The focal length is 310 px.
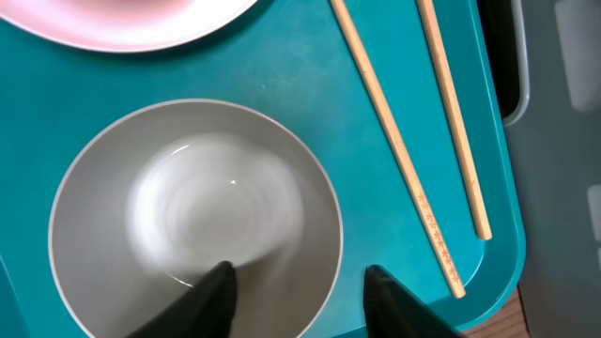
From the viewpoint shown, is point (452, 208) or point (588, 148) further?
point (452, 208)

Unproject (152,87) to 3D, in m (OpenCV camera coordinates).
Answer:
(-0.081, -0.045, 0.166)

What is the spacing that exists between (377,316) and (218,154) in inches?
4.64

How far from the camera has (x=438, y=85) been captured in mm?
183

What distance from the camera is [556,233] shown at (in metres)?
0.165

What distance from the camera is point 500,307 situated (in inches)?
7.19

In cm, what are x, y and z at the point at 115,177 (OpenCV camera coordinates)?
(-8.9, 0.4, 14.5)

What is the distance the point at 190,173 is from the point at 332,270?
0.091m

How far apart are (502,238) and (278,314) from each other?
142 millimetres

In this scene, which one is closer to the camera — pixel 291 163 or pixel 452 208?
pixel 291 163

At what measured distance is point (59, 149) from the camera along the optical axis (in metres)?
0.164

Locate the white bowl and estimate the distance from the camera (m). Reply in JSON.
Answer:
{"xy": [189, 196], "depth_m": 0.167}

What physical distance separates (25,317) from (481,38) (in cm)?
29.8

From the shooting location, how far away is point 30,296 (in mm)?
168

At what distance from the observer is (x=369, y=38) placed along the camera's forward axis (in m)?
0.176

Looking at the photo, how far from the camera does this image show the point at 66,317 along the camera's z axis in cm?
17.1

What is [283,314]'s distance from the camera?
0.153m
